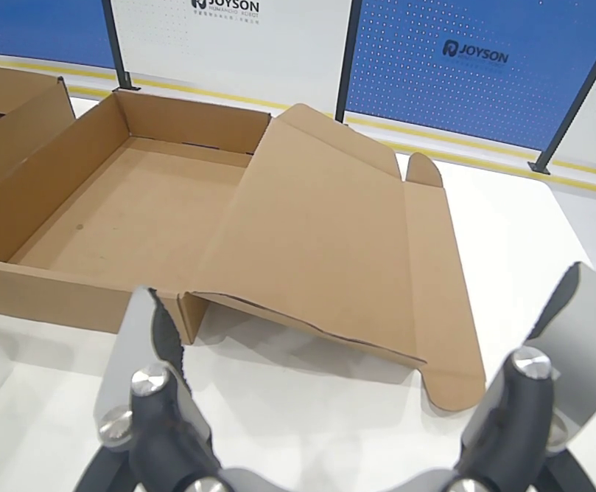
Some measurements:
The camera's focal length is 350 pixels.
Q1. Estimate the real-world distance between point (424, 91) and point (541, 67). Answer in feet.
A1. approx. 2.3 ft

Q2. How far does point (519, 68) lie from the point of view of this shot? Answer in feet.
A2. approx. 6.6 ft

Q3. How distant is point (577, 412) from point (350, 57)? Answer in feet.
A3. approx. 8.1 ft

